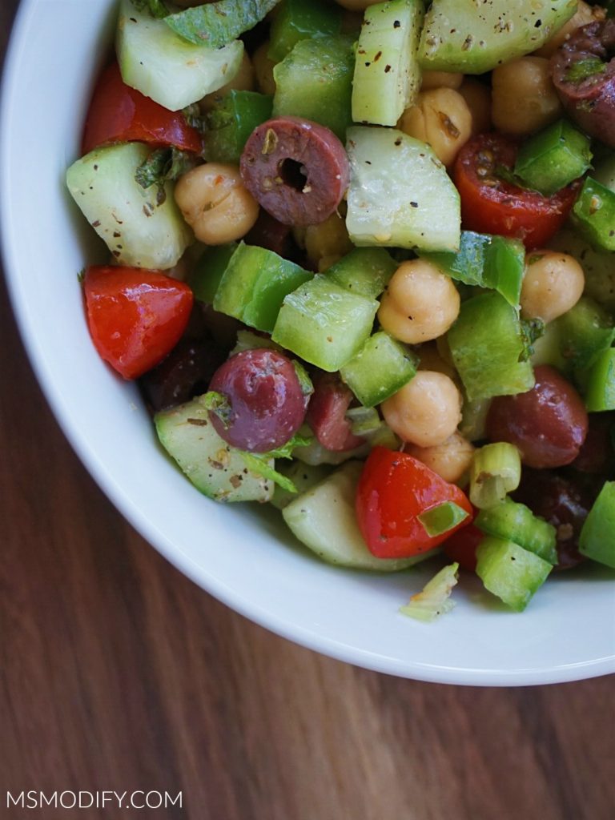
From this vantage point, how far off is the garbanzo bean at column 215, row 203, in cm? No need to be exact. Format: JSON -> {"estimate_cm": 20}
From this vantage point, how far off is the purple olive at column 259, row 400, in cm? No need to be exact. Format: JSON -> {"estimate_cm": 19}
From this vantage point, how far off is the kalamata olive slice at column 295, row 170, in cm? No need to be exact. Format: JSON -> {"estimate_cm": 20}
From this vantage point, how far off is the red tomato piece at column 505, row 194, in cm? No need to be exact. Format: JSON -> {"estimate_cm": 20}
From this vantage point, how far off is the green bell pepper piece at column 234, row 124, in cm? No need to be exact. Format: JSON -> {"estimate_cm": 20}
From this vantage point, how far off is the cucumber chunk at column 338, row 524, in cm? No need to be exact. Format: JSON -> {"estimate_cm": 21}
